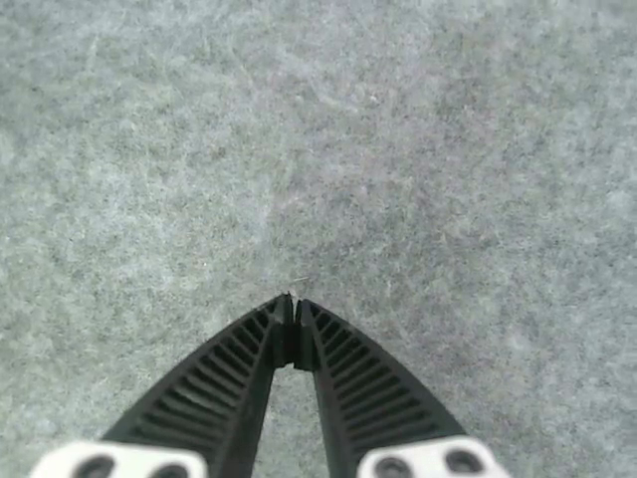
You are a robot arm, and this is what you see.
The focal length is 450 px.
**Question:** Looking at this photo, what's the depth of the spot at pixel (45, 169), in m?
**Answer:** 0.172 metres.

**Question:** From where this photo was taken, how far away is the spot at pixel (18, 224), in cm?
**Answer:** 16.9 centimetres.

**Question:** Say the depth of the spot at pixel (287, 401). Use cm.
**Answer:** 15.5 centimetres.

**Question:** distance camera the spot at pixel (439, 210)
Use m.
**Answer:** 0.167 metres.

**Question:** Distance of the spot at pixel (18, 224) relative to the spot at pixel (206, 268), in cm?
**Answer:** 7.3 centimetres.

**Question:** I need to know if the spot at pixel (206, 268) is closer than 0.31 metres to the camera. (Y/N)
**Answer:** Y.

